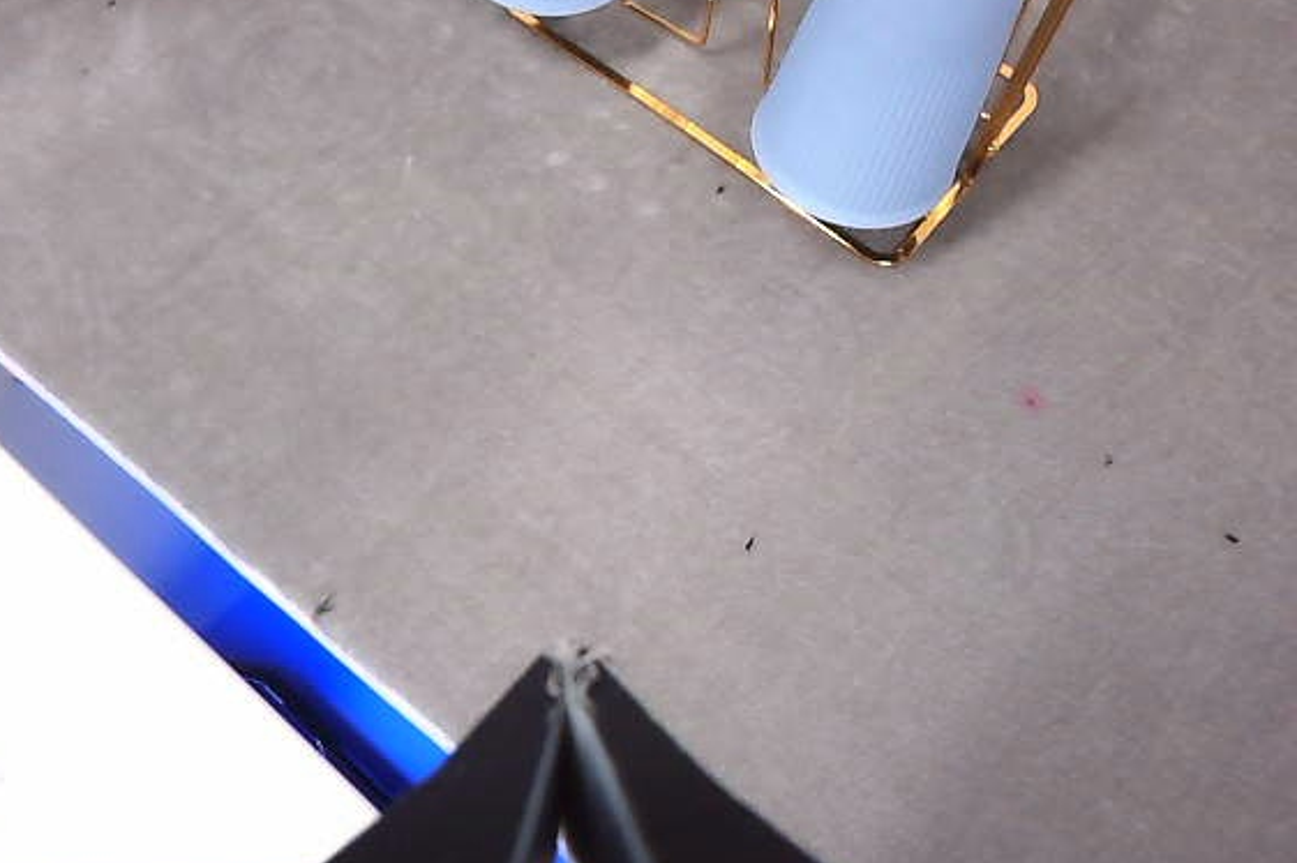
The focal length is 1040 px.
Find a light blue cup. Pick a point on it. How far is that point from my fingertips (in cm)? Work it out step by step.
Where the fingertips would meet: at (575, 679), depth ≈ 13.4 cm
Light blue cup: at (868, 111), depth ≈ 35.9 cm
Forward = object depth − fingertip depth = 35.9 − 13.4 = 22.5 cm
Right of the fingertips ≈ 10.0 cm
Down from the fingertips ≈ -15.2 cm
Total distance = √(forward² + right² + down²) = √(22.5² + 10.0² + (-15.2)²) = 28.9 cm
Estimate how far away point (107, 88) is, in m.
0.463
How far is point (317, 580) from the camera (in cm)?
38.3
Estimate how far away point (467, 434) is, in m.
0.408
